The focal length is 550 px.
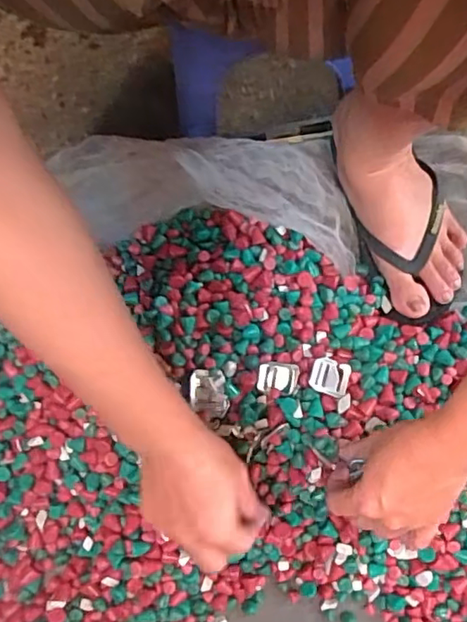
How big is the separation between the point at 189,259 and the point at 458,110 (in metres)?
0.266

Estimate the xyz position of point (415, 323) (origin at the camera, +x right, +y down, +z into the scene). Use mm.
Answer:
(170, 12, 501)

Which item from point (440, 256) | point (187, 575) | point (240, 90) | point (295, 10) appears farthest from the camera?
point (240, 90)

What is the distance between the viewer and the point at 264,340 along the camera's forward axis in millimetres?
493

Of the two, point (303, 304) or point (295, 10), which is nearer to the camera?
point (295, 10)

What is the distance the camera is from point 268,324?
1.618ft

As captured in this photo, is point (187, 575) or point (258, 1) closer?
point (258, 1)

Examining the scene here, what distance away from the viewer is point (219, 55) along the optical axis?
601 mm

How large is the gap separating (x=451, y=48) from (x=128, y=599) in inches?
18.35

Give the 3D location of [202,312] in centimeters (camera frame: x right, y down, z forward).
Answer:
(-2.6, 0.3, 49.3)

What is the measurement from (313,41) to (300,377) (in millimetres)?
256

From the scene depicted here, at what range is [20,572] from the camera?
47.9 cm

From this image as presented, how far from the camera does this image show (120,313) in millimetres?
365

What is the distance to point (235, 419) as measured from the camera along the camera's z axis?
1.567 feet

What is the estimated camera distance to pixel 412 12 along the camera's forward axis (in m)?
0.268

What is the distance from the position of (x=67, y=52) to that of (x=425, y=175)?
0.553 m

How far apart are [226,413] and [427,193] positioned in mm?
276

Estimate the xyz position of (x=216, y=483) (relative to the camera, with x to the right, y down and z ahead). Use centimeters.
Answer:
(-1.2, 12.2, 37.5)

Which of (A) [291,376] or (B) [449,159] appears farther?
(B) [449,159]

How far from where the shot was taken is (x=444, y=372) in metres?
0.477

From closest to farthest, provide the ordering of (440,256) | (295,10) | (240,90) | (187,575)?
(295,10) < (187,575) < (440,256) < (240,90)

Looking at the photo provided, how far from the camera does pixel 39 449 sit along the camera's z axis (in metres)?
0.489

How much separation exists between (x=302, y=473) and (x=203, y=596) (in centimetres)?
14.0
